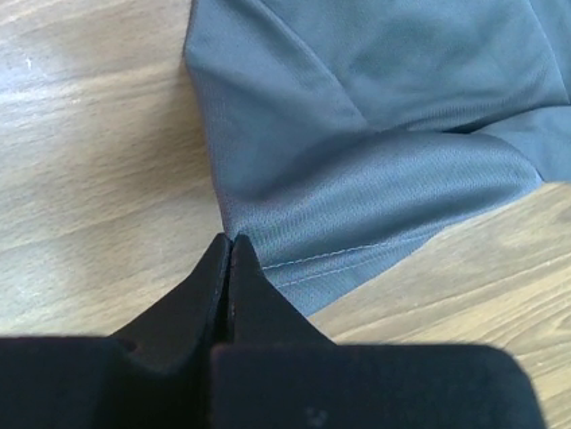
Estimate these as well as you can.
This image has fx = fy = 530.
Prompt: Between the spot at pixel (360, 47) and the spot at pixel (195, 185), what's the distance?
[1] 17.4cm
[2] 4.8cm
[3] 9.1cm
Response: 3

Prompt: Looking at this photo, would you say the spot at pixel (533, 340) is nearer to the camera than the spot at pixel (315, 180)?
[1] Yes
[2] No
Response: 2

Prompt: From the viewpoint of this shot, is the spot at pixel (142, 263) under 50cm away?
[1] No
[2] Yes
Response: 2

Prompt: What is the true 3D distance from the spot at pixel (315, 180) to the spot at pixel (124, 271)?
[1] 4.8cm
[2] 8.9cm
Response: 2

Prompt: Quick check: how far is the spot at pixel (533, 340) from the spot at pixel (142, 263)?
[1] 54.4cm
[2] 34.8cm
[3] 22.3cm
Response: 3

Prompt: How far is the spot at pixel (396, 126) from where the picture was taken?
[1] 86.9cm
[2] 45.9cm
[3] 24.3cm
Response: 3

